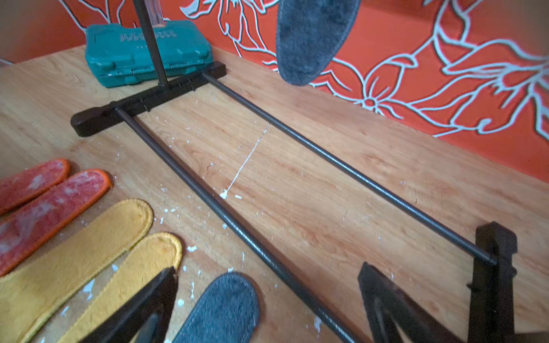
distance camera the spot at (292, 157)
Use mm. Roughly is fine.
336mm
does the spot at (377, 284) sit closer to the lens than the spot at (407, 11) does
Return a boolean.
True
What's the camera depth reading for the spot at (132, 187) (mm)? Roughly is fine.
267mm
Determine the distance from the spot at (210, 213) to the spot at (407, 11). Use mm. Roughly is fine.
482mm
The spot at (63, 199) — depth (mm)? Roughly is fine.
241mm
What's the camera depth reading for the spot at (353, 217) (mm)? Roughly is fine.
276mm
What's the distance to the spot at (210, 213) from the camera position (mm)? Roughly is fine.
256mm
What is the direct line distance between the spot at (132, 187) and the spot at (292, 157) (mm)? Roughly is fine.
244mm
